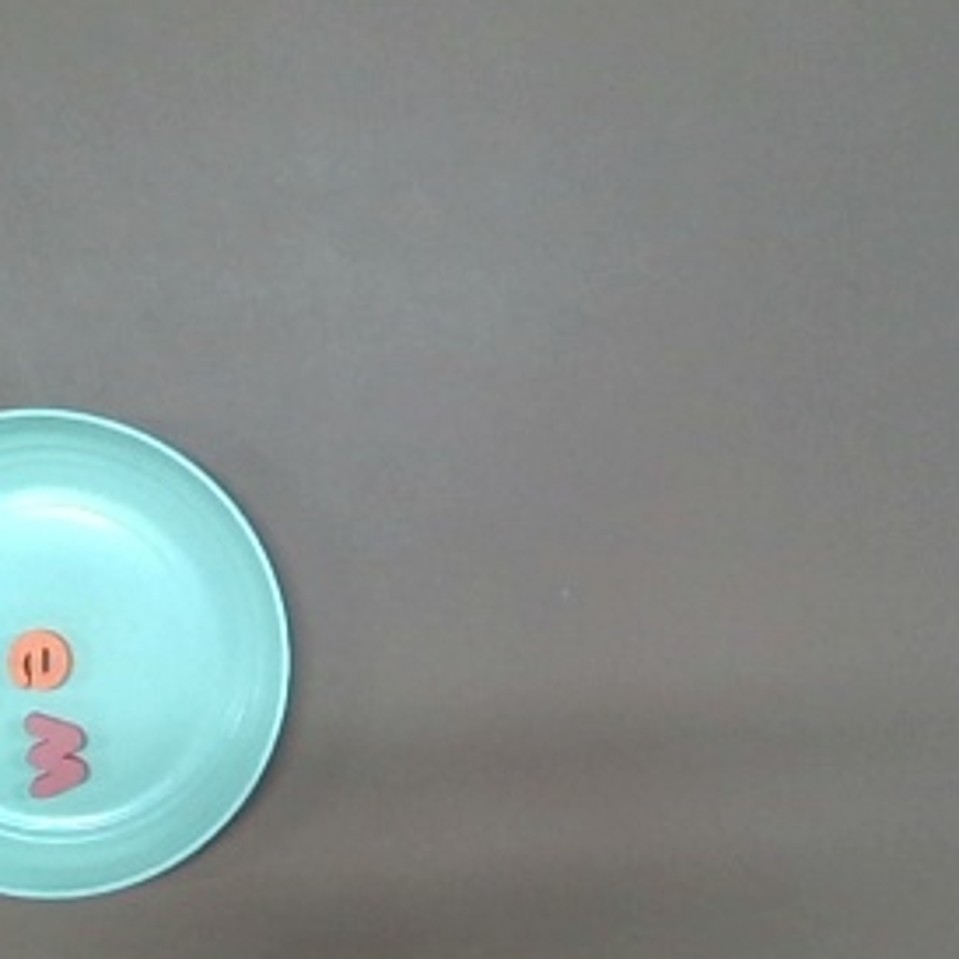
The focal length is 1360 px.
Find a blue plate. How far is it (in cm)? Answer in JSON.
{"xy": [43, 628], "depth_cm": 56.2}
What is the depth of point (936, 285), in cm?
54.2
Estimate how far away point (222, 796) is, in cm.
55.2
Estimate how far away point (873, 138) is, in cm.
53.6
